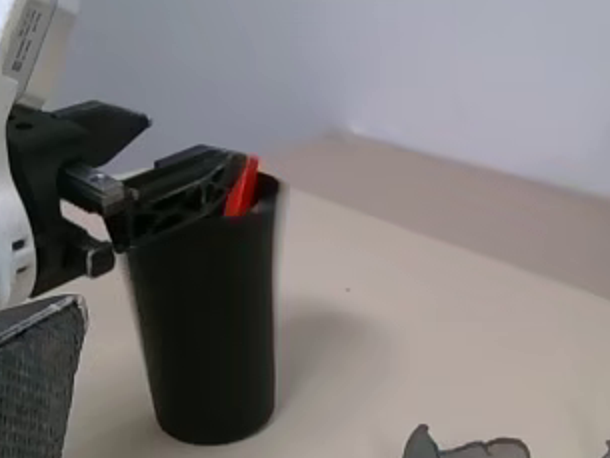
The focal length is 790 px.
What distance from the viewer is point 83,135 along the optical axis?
0.888 ft

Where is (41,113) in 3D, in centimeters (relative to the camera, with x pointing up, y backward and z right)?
(3.8, -25.8, -8.6)

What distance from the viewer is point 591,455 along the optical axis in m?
0.341

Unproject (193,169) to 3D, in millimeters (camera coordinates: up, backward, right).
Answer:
(23, -312, -44)

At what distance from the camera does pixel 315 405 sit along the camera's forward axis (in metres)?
0.385

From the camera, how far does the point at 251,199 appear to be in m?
0.353

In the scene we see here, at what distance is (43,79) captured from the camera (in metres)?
0.239

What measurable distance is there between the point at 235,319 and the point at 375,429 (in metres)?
0.093

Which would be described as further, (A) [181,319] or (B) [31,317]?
(A) [181,319]

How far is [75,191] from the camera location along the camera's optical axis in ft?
0.860

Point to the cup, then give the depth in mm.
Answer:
(205, 303), 315 mm

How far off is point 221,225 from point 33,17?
10.5cm

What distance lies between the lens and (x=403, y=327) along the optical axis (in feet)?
1.511

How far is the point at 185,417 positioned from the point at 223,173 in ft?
0.360

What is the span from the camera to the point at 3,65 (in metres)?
0.224

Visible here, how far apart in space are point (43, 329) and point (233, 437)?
0.279 m

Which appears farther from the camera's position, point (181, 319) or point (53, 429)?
point (181, 319)
